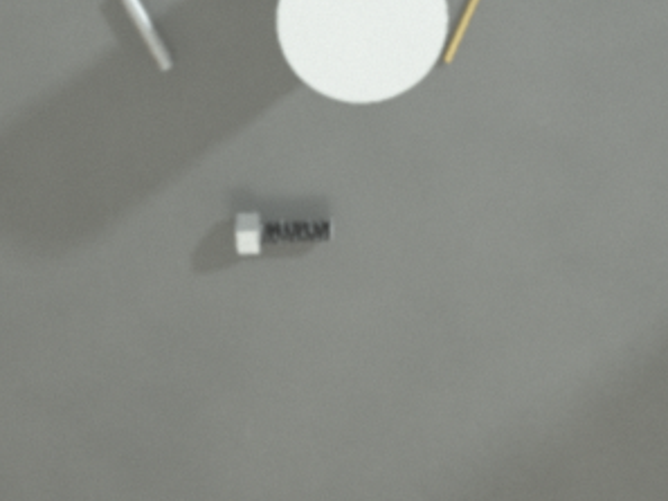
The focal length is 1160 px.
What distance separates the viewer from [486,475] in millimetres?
518

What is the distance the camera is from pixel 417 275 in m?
0.476

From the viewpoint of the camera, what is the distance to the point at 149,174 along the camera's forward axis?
0.457 m

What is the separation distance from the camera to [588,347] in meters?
0.490

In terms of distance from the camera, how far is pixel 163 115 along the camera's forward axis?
1.463 feet

